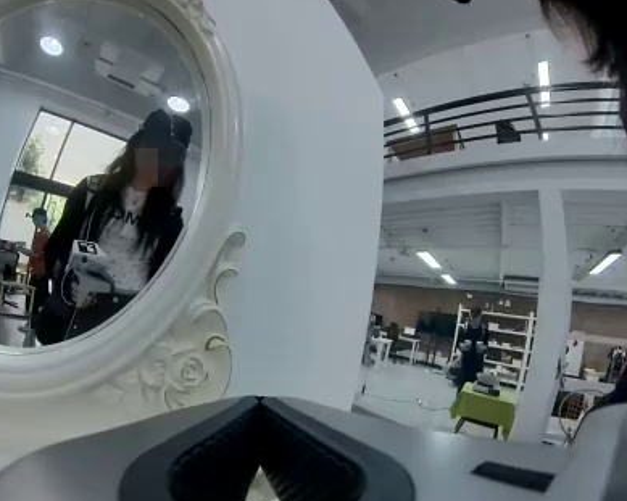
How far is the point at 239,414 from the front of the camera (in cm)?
7.7

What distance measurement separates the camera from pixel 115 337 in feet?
0.728

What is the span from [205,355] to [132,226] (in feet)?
0.711

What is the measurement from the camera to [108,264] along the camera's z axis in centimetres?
23.8

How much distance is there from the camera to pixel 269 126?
1.415 feet

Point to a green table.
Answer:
(482, 409)

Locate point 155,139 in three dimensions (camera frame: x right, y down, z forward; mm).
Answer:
(-214, -164, 285)

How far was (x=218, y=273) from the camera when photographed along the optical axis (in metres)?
0.349

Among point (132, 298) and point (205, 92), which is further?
point (205, 92)

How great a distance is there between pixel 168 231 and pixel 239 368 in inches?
10.07

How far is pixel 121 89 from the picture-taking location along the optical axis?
241mm

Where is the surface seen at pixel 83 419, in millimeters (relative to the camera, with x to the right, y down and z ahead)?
(-283, 212, 176)

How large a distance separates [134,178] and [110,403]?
0.308 m

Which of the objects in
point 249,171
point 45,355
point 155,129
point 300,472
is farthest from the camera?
point 249,171

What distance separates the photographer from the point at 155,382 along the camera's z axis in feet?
0.845

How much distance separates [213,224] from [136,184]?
0.405 feet

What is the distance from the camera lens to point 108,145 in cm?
23.9

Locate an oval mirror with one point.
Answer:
[49,171]

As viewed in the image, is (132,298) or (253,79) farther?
(253,79)
